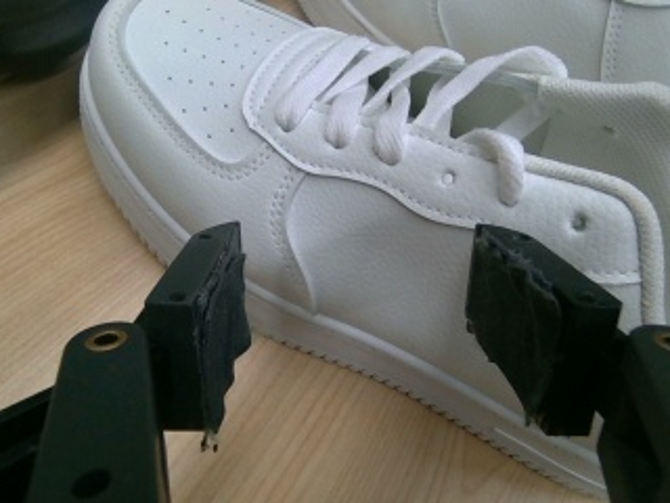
When you look at this picture and think about how far things are from the camera, which would you say is nearer, the point at (19, 177) or the point at (170, 198)?
1) the point at (19, 177)
2) the point at (170, 198)

2

how about the point at (442, 183), is it farther than 20 centimeters from the camera
1) No
2) Yes

1

I'd like the distance from the camera to the point at (105, 166).
1) 16 centimeters
2) 34 centimeters
3) 8 centimeters

1

